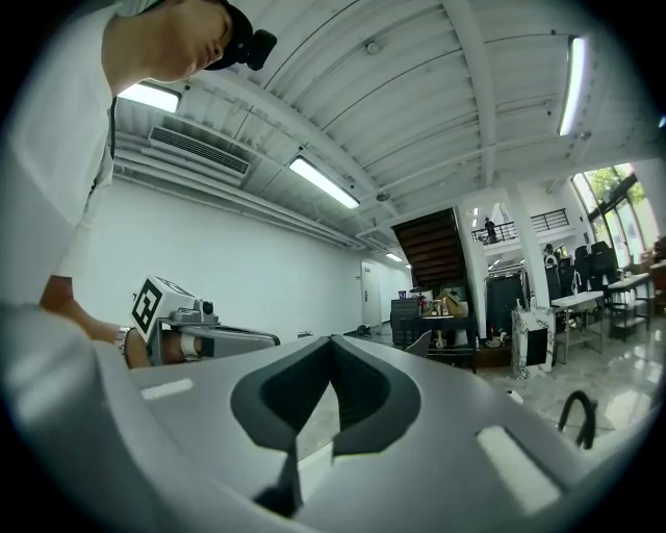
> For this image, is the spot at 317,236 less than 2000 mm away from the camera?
no
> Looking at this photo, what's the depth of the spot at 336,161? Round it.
167 cm
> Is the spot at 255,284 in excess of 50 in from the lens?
yes
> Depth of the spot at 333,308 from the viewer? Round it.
350 cm
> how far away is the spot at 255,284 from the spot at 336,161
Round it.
211 cm
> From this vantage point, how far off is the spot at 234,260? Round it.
215 cm
